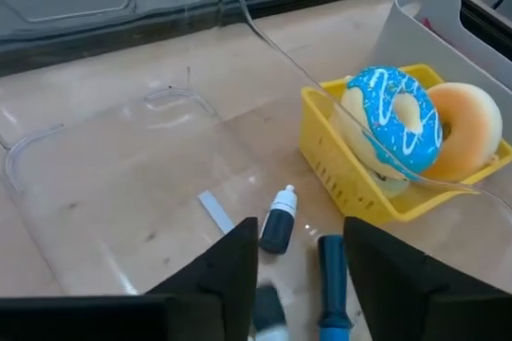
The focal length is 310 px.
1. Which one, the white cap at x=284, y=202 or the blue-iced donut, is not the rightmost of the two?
the white cap
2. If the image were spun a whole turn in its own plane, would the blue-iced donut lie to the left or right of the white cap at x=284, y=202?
right
